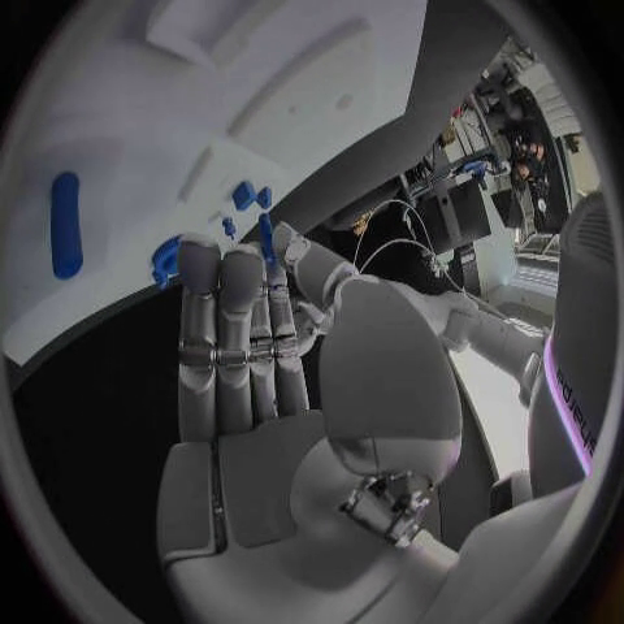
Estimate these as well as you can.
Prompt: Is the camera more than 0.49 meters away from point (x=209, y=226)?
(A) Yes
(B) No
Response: (B)

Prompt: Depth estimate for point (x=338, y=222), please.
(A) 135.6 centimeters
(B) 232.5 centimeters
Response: (A)

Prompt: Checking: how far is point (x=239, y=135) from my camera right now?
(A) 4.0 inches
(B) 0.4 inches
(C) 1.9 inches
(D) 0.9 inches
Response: (A)

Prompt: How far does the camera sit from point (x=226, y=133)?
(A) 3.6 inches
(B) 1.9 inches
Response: (A)

